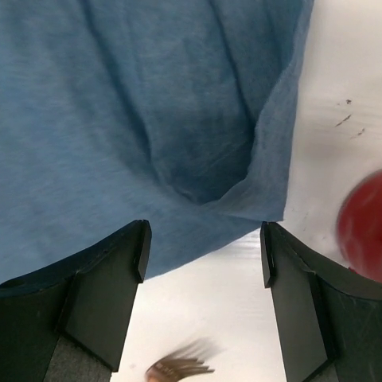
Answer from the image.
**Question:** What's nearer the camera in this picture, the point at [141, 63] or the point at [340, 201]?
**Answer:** point at [141, 63]

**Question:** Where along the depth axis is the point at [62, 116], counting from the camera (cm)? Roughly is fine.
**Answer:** 18

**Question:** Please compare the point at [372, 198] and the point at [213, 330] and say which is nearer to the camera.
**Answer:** point at [372, 198]

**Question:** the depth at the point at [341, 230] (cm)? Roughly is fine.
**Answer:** 20

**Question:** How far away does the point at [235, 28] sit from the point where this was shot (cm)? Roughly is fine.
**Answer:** 16

